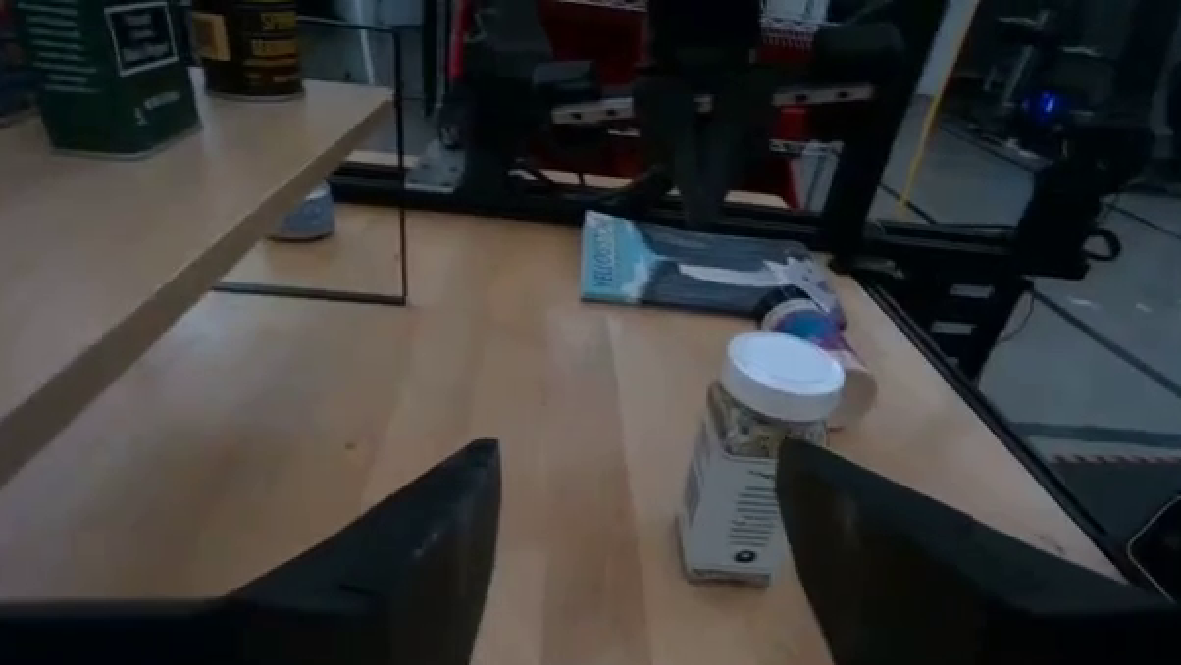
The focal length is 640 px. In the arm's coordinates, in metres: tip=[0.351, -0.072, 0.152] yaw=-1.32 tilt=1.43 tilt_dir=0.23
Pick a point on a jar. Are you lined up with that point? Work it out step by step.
Jar: at (758, 461)
Where the gripper would land if lowered vertically: below the picture
Error right in the picture ≈ 0.067 m
Error up in the picture ≈ 0.107 m
Picture right, in the arm's axes = (cos(yaw), sin(yaw)) = (cos(-1.32), sin(-1.32)) = (0.248, -0.969)
Picture up, in the arm's axes = (-sin(yaw), cos(yaw)) = (0.969, 0.248)
Move = error right × picture right + error up × picture up = 0.067 × (0.248, -0.969) + 0.107 × (0.969, 0.248) = (0.120, -0.038) m
Goal = tip + move = (0.351, -0.072) + (0.120, -0.038) = (0.471, -0.110) m
Length of the move = √(0.120² + (-0.038)²) = 0.126 m
Lined up (within 0.02 m)? 0.126 ≥ 0.02, so no
